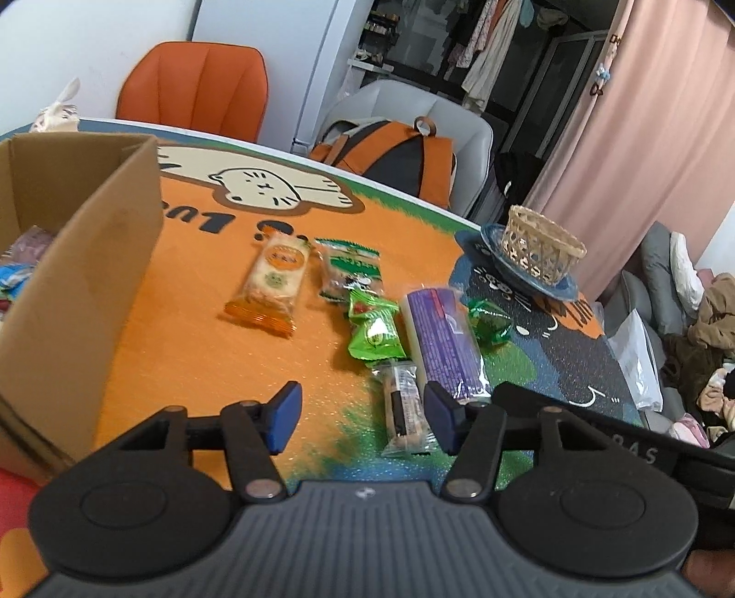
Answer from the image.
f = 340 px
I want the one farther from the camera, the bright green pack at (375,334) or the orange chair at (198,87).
The orange chair is further.
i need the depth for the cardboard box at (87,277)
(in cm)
11.5 centimeters, roughly.
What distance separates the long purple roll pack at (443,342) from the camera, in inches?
It's roughly 9.2 inches from the lens.
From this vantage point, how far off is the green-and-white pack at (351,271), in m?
The camera is 0.278 meters from the green-and-white pack at (351,271).
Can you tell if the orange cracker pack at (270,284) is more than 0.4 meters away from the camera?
no
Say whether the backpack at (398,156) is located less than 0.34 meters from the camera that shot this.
no
